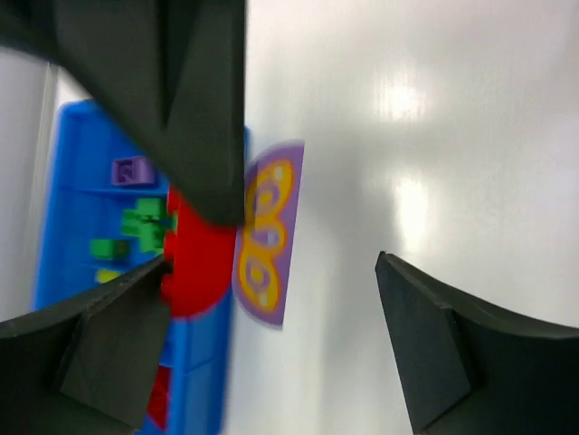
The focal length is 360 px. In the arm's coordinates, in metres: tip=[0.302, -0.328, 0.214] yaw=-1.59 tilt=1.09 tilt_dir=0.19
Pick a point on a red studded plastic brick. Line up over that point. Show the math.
Red studded plastic brick: at (200, 249)
Spot straight below the gripper: (276, 262)
Error right in the picture ≈ -0.010 m
Error up in the picture ≈ 0.003 m
Picture right, in the arm's axes = (cos(yaw), sin(yaw)) = (cos(-1.59), sin(-1.59)) = (-0.019, -1.000)
Picture up, in the arm's axes = (-sin(yaw), cos(yaw)) = (1.000, -0.019)
Move = error right · picture right + error up · picture up = -0.010 · (-0.019, -1.000) + 0.003 · (1.000, -0.019) = (0.003, 0.010) m
Goal = tip + move = (0.302, -0.328) + (0.003, 0.010) = (0.305, -0.318) m
Distance to move = √(0.003² + 0.010²) = 0.010 m
Lined up already (within 0.02 m)? 0.010 < 0.02, so yes
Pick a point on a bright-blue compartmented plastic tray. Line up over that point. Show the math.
Bright-blue compartmented plastic tray: at (85, 208)
Spot straight below the gripper: (276, 262)
Error right in the picture ≈ -0.312 m
Error up in the picture ≈ 0.079 m
Picture right, in the arm's axes = (cos(yaw), sin(yaw)) = (cos(-1.59), sin(-1.59)) = (-0.019, -1.000)
Picture up, in the arm's axes = (-sin(yaw), cos(yaw)) = (1.000, -0.019)
Move = error right · picture right + error up · picture up = -0.312 · (-0.019, -1.000) + 0.079 · (1.000, -0.019) = (0.085, 0.310) m
Goal = tip + move = (0.302, -0.328) + (0.085, 0.310) = (0.387, -0.018) m
Distance to move = √(0.085² + 0.310²) = 0.321 m
Lined up already (within 0.02 m)? 0.321 ≥ 0.02, so no
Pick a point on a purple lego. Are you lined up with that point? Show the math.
Purple lego: at (131, 171)
Spot straight below the gripper: (276, 262)
Error right in the picture ≈ -0.261 m
Error up in the picture ≈ 0.123 m
Picture right, in the arm's axes = (cos(yaw), sin(yaw)) = (cos(-1.59), sin(-1.59)) = (-0.019, -1.000)
Picture up, in the arm's axes = (-sin(yaw), cos(yaw)) = (1.000, -0.019)
Move = error right · picture right + error up · picture up = -0.261 · (-0.019, -1.000) + 0.123 · (1.000, -0.019) = (0.128, 0.259) m
Goal = tip + move = (0.302, -0.328) + (0.128, 0.259) = (0.430, -0.069) m
Distance to move = √(0.128² + 0.259²) = 0.289 m
Lined up (within 0.02 m)? 0.289 ≥ 0.02, so no
